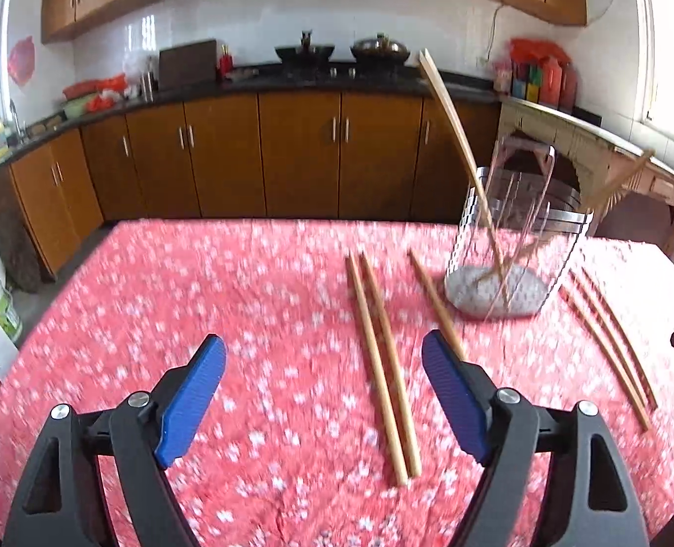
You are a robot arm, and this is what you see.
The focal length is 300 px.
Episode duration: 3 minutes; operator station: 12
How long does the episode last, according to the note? The episode lasts 3 minutes.
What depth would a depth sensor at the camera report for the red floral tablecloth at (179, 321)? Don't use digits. twenty-seven centimetres
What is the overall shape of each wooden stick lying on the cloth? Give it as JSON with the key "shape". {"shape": "long, thin and straight"}
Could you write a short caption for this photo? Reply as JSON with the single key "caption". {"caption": "Chopsticks and a wire basket on a table in a home kitchen, seen between two gripper fingers"}
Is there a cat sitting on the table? No, there is no cat on the table.
